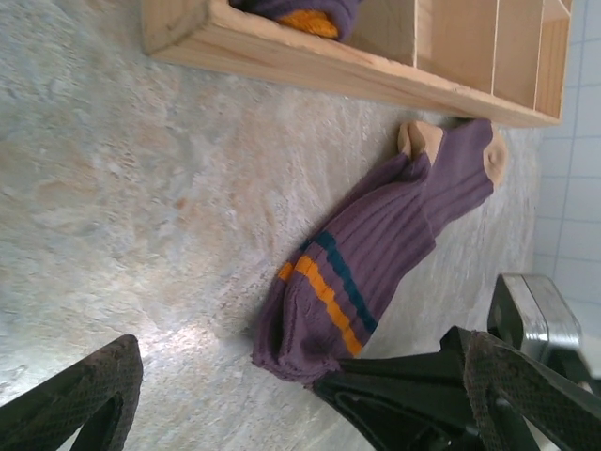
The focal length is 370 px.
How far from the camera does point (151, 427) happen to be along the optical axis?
158 mm

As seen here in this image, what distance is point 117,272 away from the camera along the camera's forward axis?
0.465 ft

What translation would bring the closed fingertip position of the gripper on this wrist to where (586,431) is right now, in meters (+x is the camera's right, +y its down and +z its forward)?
(0.043, -0.001, -0.039)

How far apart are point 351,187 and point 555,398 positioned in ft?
0.600

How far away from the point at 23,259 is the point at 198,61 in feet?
0.310

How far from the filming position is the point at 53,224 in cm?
12.5

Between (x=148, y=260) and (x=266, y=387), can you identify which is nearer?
(x=148, y=260)

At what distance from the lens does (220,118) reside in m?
0.166

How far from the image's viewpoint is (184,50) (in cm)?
12.8

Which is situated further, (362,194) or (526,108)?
(526,108)

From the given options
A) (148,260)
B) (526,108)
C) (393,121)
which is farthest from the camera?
(526,108)

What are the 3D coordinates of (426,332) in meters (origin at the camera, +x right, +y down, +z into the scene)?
(0.118, 0.097, 0.340)

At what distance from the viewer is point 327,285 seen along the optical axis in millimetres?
216

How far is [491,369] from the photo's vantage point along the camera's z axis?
0.082 metres

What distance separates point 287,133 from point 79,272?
117 mm

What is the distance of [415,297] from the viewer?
1.037 ft

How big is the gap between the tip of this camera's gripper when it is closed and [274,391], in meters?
0.130

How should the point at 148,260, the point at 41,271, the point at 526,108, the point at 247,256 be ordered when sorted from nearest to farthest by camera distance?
1. the point at 41,271
2. the point at 148,260
3. the point at 247,256
4. the point at 526,108

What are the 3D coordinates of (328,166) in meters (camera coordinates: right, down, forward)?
(0.017, -0.036, 0.220)

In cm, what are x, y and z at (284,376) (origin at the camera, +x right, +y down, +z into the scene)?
(-0.8, 8.0, 19.7)

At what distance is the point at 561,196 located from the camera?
60.0 cm

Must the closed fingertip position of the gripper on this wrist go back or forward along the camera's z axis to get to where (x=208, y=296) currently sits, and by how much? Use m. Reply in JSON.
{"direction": "forward", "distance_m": 0.076}

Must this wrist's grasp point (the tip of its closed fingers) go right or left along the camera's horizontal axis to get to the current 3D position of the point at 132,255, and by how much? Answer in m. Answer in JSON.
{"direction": "left", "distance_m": 0.067}

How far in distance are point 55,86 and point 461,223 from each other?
35.0 cm

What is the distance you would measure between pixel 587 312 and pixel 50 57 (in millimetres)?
760

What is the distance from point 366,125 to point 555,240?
1.790ft
